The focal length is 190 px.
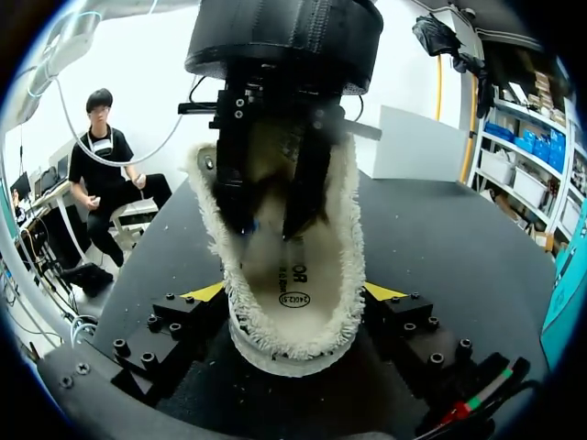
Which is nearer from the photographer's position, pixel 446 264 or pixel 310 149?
pixel 310 149

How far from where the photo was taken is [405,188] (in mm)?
308

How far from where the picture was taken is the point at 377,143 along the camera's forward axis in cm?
30.6

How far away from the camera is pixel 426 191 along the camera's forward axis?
1.003 feet

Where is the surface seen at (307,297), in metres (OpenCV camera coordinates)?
(0.007, 0.046, 0.104)

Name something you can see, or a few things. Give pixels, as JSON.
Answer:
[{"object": "shoe", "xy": [303, 320]}]

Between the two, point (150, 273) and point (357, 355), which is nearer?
point (357, 355)

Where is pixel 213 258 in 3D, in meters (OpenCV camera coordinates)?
(-0.072, 0.036, 0.158)

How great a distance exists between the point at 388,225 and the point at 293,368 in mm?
187

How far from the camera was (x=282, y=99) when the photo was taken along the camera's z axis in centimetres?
9.5

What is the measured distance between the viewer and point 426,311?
2.38 inches

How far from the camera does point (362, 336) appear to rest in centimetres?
10.0

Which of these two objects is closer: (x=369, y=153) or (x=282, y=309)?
(x=282, y=309)

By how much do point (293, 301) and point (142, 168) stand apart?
1903mm

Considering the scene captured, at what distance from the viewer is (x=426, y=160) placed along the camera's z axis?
0.335 metres

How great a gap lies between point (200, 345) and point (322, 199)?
12.0 centimetres

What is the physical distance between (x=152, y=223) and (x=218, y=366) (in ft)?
0.675

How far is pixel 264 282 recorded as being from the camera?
115 millimetres
